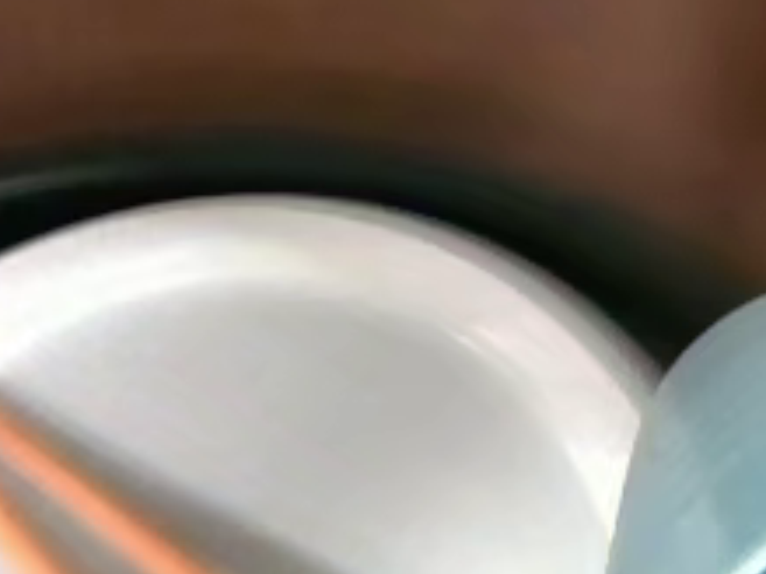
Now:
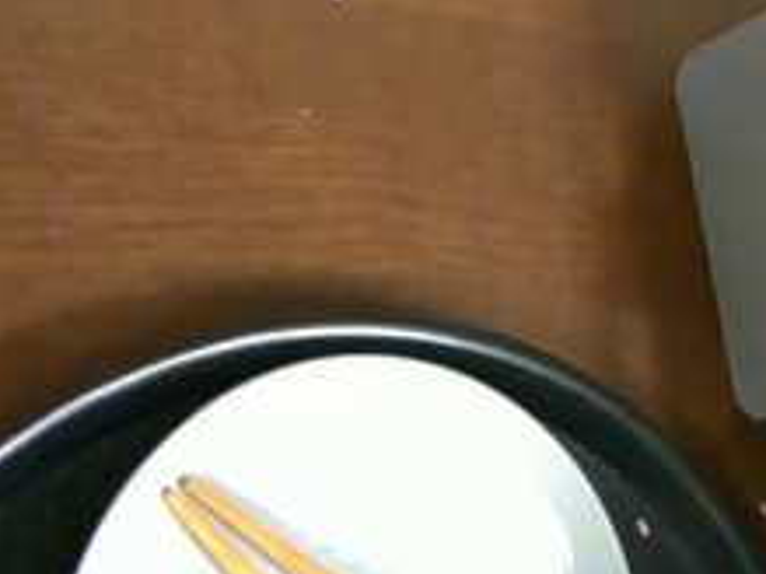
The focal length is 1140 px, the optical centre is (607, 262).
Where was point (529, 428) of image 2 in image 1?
[547, 319]
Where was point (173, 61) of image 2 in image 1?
out of view
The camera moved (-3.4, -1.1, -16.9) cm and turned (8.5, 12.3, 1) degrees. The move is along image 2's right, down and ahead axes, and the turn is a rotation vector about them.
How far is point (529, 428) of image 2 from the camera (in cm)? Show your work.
Same point in image 1: (547, 319)
Lens distortion: small
Without the rotation = (547, 319) rotated by (-8.5, -12.3, -1) degrees = (293, 500)
Shift in x = 293 - 529 = -236 px
Pixels from centre = 293 - 607 = -314 px
Depth = (focal length * move right - pixels from centre * move ahead) / shift = (1140 * (-3.4) - (-314) * (-16.9)) / (-236) = (-3876 - 5306.6) / (-236) = -9182.6 / (-236) = 38.9 cm
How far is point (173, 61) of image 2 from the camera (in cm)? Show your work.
Same point in image 1: out of view, so can't triangulate
Depth by eye ≈ 37.5 cm
